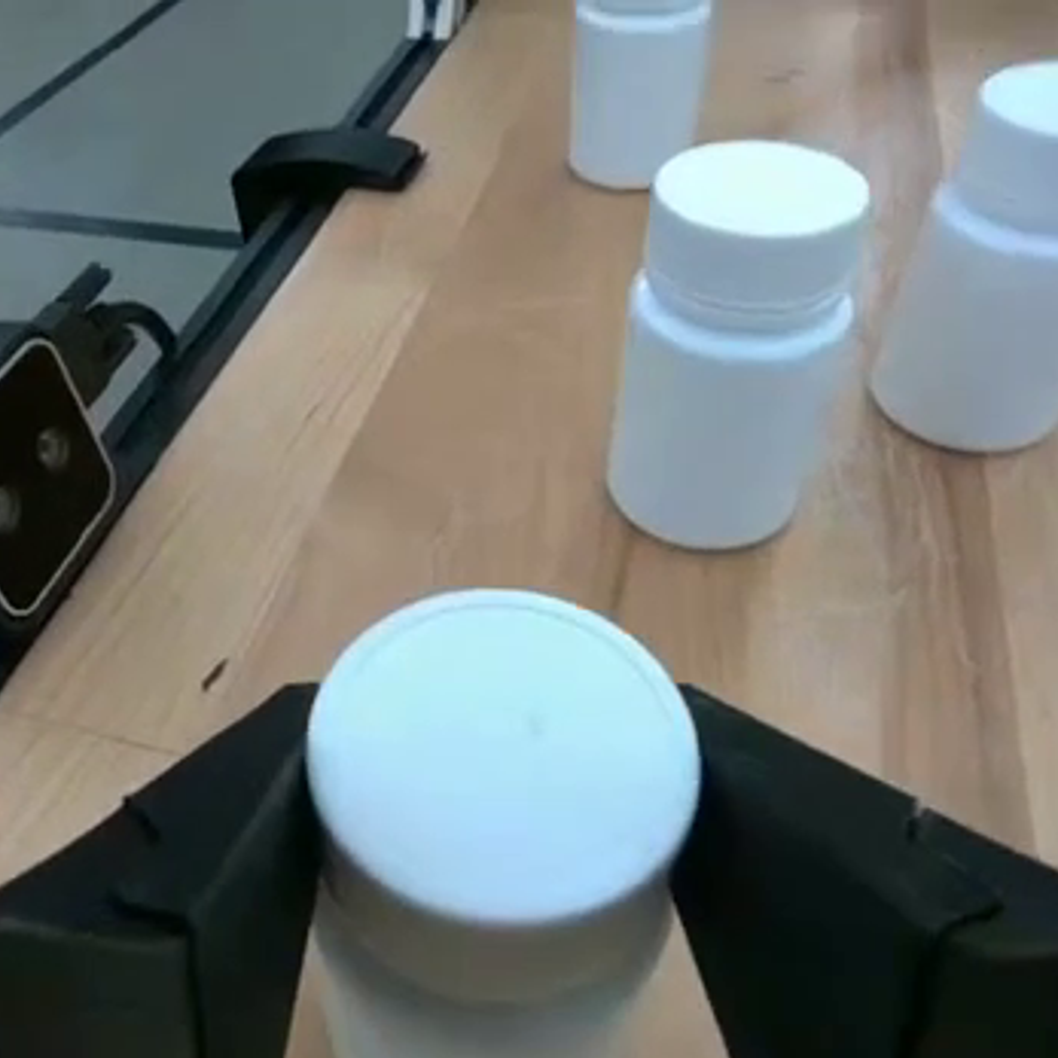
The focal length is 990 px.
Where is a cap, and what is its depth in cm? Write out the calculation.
Location: (757, 199)
Endpoints: (650, 225), (858, 225)
Span in the image = 858 - 650 = 208 px
Real span ≈ 3.2 cm
Distance = focal length * real span / span in the image = 990 * 3.2 / 208 = 15.2 cm
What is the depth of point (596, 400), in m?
0.238
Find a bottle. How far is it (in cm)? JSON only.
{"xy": [1035, 242], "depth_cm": 18.2}
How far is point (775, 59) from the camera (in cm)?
36.8
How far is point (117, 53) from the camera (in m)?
2.662
